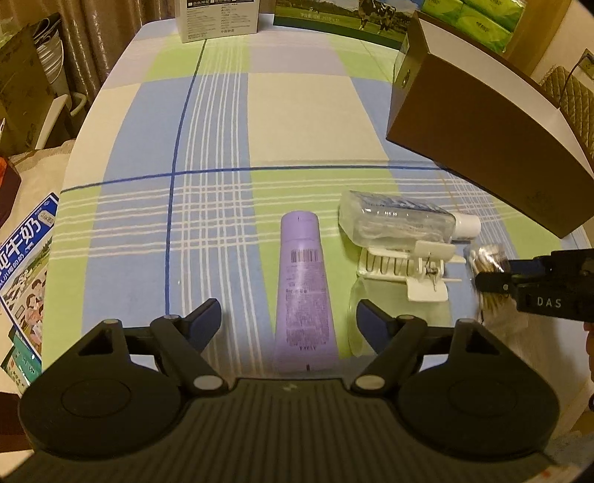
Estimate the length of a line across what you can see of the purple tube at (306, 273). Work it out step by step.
Physical size ~ 11.0 cm
Edges: (306, 211), (306, 370)
Apparent size = 370 - 211 = 159 px
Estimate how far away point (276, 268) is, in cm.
20.4
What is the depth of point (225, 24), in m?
0.35
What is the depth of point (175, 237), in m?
0.20
